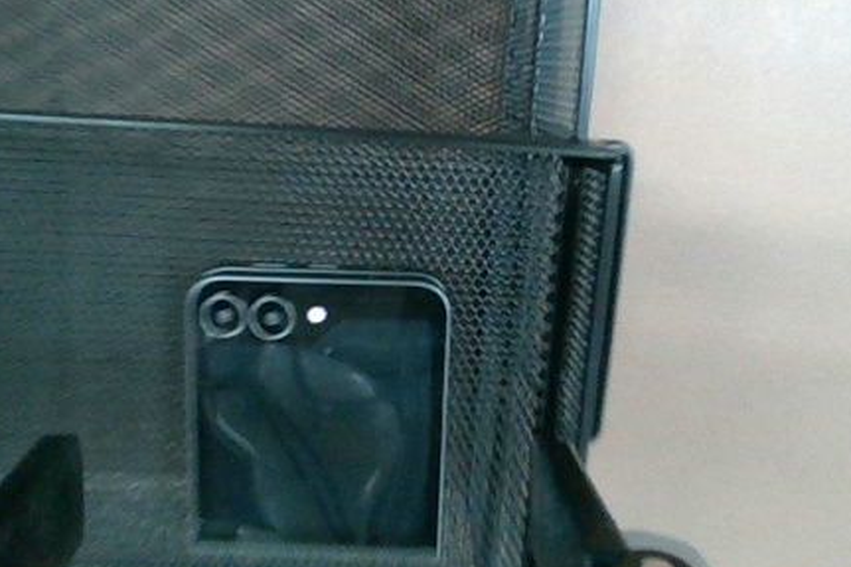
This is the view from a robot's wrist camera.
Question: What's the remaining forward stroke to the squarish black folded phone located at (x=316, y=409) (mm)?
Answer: Roughly 48 mm

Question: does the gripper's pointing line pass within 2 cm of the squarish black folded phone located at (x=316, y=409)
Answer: Yes

